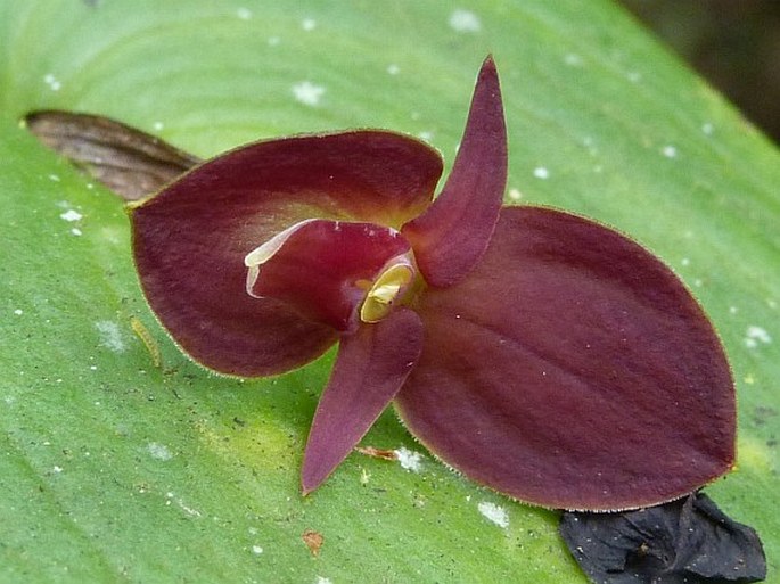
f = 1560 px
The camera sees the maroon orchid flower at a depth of 6.2 cm.
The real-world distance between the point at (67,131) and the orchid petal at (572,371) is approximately 3.2 cm.
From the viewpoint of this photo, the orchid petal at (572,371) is 6.1 cm away.
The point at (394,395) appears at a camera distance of 6.1 cm.
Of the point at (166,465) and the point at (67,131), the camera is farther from the point at (67,131).
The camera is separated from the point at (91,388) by 6.1 cm.
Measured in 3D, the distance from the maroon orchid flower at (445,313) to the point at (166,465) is 1.3 cm.
